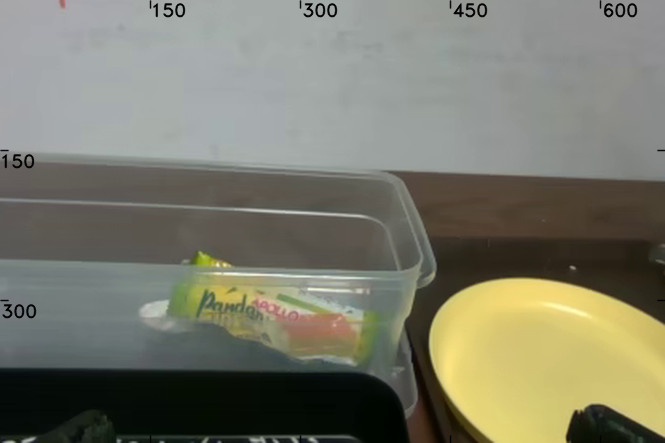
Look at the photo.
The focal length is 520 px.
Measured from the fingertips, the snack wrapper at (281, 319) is 17.2 cm away.
